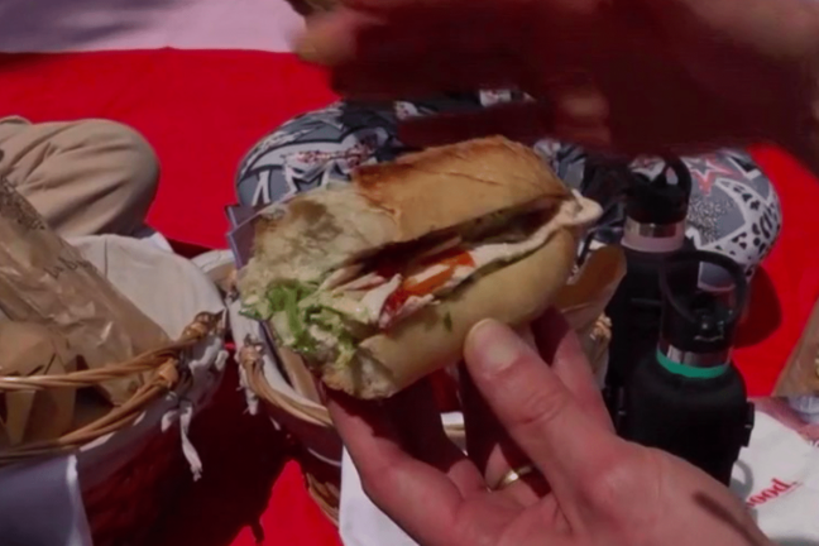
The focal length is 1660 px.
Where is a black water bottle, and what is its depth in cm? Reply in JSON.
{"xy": [646, 263], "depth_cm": 155.2}
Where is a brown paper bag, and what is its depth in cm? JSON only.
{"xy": [3, 235], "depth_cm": 155.5}
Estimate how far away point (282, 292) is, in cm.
126.4
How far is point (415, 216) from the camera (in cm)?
123.2
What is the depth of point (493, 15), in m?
1.210
